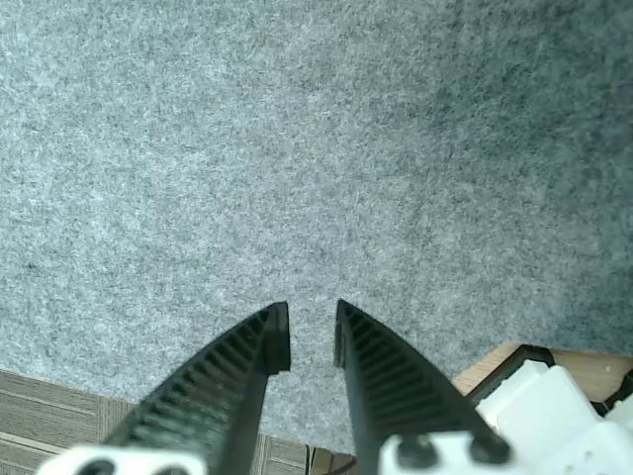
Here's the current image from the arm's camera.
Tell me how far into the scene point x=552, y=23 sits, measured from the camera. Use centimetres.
Estimated at 19.0 centimetres.
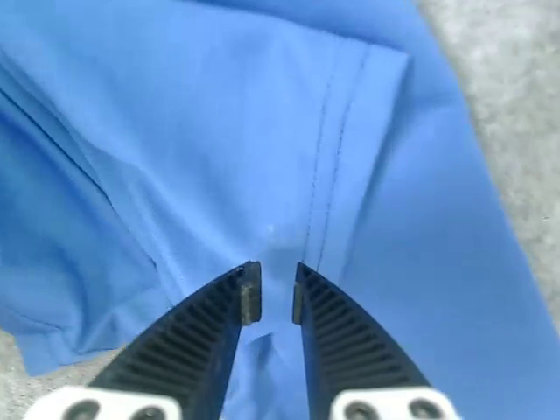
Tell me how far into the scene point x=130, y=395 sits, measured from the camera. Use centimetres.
Estimated at 7.4 centimetres.
